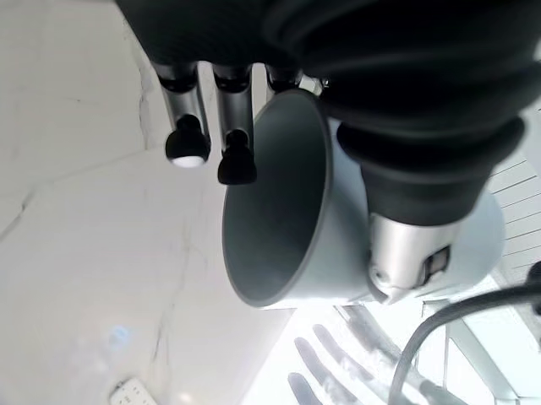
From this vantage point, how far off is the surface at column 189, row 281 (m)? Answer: Looks like 0.722 metres.
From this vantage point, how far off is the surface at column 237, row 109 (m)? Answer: Looks like 0.115 metres.
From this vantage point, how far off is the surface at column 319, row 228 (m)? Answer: Looks like 0.090 metres.
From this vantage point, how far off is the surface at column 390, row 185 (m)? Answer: Looks like 0.069 metres.
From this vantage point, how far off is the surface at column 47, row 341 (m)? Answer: Looks like 0.569 metres.
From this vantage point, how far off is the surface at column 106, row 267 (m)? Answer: Looks like 0.633 metres.
